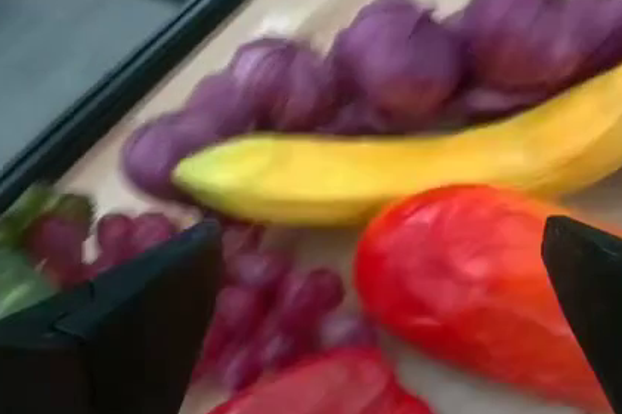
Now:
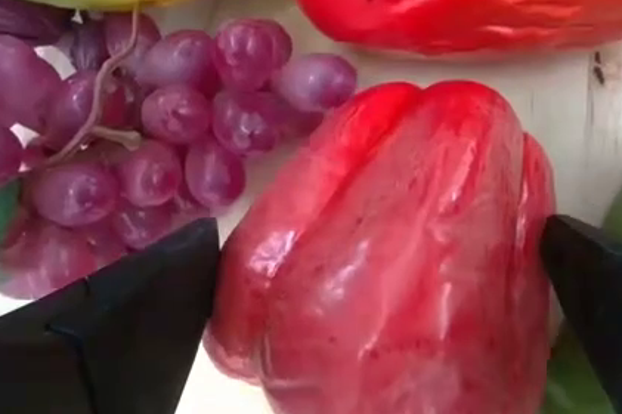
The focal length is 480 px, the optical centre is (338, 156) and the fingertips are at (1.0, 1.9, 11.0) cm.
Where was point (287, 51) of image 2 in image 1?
[334, 299]
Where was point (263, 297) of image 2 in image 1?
out of view
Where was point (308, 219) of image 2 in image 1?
out of view
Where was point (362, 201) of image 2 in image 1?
out of view
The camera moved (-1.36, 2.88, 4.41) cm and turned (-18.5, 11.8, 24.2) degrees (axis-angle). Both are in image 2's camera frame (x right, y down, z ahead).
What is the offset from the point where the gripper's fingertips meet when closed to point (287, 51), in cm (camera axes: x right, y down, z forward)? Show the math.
Match in image 1: (334, 299)
Lens distortion: small
With the camera's turn undone = (334, 299) rotated by (18.5, -11.8, -24.2) degrees = (264, 155)
Parallax in y = 155 - 51 = 104 px
Pixels from centre = 155 - 156 = -1 px
Depth = (focal length * move down - pixels from centre * move ahead) / parallax = (480 * 2.88 - (-1) * 4.41) / 104 = (1382.4 - (-4.41)) / 104 = 1386.81 / 104 = 13.3 cm
Right of the camera = (x - centre x) * depth / focal length = (287 - 338) * 13.3 / 480 = -1.4 cm
Down from the camera = (y - centre y) * depth / focal length = (51 - 156) * 13.3 / 480 = -2.9 cm
Offset = (right, down, depth) - fingertips = (-1.4, -2.9, 13.3) - (1.0, 1.9, 11.0) = (-2.4, -4.8, 2.3) cm
Between the fingers? no
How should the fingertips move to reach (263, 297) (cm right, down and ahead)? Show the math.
Match in image 1: out of view, so can't triangulate
Depth by eye: about 9.2 cm
Right of the camera = (x - centre x) * depth / focal length = (263 - 338) * 9.2 / 480 = -1.4 cm
Down from the camera = (y - centre y) * depth / focal length = (297 - 156) * 9.2 / 480 = 2.7 cm
Offset = (right, down, depth) - fingertips = (-1.4, 2.7, 9.2) - (1.0, 1.9, 11.0) = (-2.4, 0.8, -1.8) cm
Between the fingers? maybe
